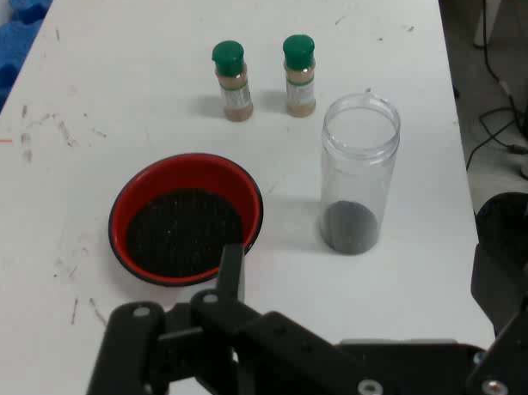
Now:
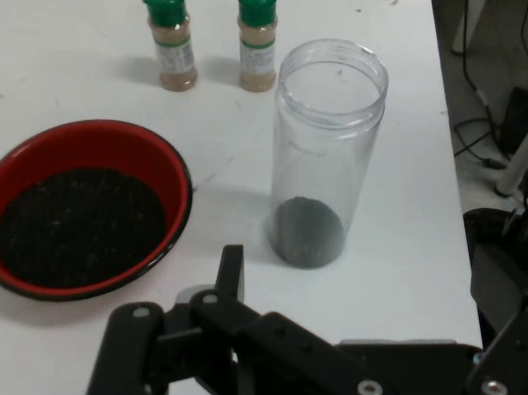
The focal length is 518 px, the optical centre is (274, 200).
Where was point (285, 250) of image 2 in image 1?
[333, 242]
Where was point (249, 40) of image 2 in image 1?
[294, 80]
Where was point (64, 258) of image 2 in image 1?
[176, 256]
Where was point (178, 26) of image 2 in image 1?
[239, 75]
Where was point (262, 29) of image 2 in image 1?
[304, 71]
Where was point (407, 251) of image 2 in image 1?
[428, 237]
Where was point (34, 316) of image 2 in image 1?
[157, 300]
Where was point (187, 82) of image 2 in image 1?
[246, 114]
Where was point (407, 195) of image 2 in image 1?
[427, 193]
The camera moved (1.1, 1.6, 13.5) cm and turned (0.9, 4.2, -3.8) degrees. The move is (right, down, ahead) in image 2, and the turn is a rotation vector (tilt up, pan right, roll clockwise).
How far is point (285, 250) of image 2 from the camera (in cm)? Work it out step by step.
Match in image 1: (333, 242)
Lens distortion: small
Without the rotation = (333, 242) rotated by (-0.9, -4.2, 3.8) degrees = (292, 252)
Shift in x = 292 − 285 = 7 px, too small to triangulate
Estimated depth ≈ 40.5 cm
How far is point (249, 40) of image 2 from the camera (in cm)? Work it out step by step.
Match in image 1: (294, 80)
Lens distortion: small
Without the rotation = (294, 80) rotated by (-0.9, -4.2, 3.8) degrees = (264, 89)
Shift in y = 89 − 40 = 49 px
Pixels from centre = 89 − 200 = -111 px
Depth = (focal length × move down − pixels from centre × move ahead) / shift = (518 × 1.6 − (-111) × 13.5) / 49 = (828.8 − (-1498.5)) / 49 = 2327.3 / 49 = 47.5 cm
